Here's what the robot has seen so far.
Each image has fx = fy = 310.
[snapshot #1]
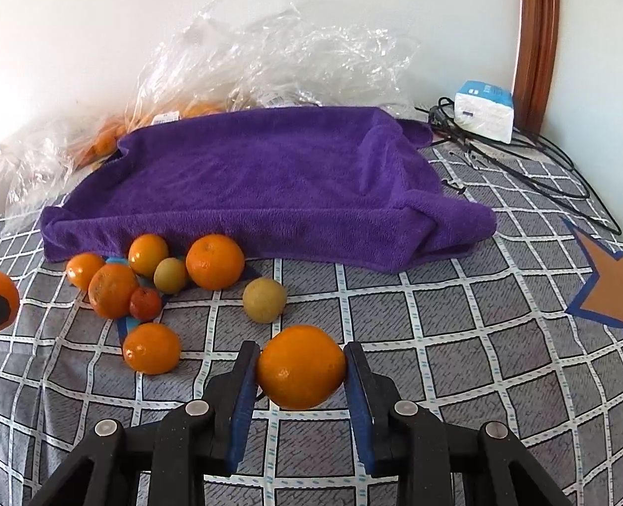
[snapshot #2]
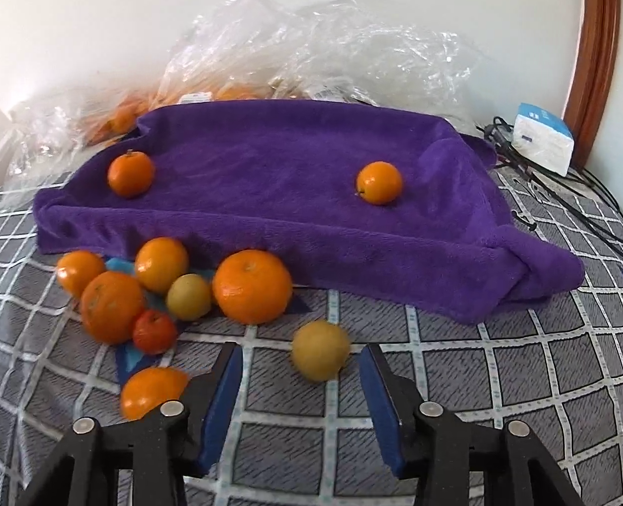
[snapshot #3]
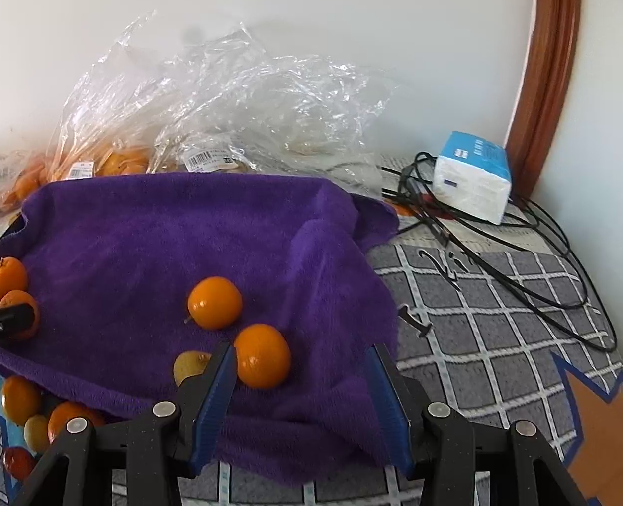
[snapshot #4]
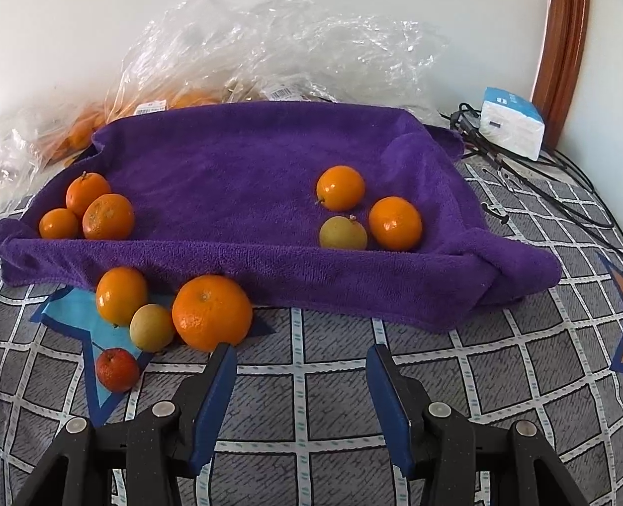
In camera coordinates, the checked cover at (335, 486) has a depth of 4.0 inches.
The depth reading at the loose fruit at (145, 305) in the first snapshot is 7.1 inches.
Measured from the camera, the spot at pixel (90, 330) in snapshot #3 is 6.6 inches away.
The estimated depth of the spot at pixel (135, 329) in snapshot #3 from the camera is 6.9 inches.
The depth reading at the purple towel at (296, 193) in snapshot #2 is 9.0 inches.
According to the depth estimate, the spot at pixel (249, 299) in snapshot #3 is 7.9 inches from the camera.
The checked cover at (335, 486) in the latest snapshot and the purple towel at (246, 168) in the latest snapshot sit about 9.3 inches from each other.
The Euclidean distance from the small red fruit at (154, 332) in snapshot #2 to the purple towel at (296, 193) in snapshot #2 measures 5.6 inches.
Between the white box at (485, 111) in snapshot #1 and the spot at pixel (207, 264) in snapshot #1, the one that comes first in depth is the spot at pixel (207, 264) in snapshot #1.
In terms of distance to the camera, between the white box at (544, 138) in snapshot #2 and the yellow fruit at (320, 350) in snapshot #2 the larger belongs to the white box.
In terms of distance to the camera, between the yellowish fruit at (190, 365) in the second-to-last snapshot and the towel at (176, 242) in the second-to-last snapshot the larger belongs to the towel.
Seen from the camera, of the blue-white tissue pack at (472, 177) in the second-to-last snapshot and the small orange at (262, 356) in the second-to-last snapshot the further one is the blue-white tissue pack.
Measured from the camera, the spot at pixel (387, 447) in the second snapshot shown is 2.6 inches away.
